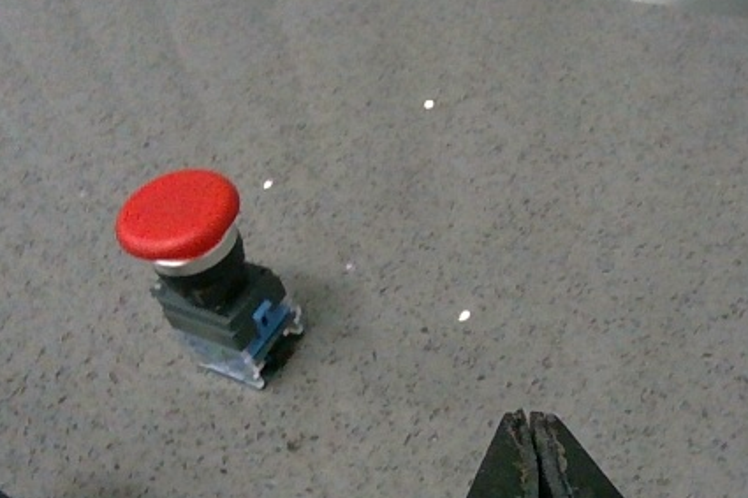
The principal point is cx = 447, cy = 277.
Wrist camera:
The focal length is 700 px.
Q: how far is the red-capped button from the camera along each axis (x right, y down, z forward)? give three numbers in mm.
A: -86, -20, 223
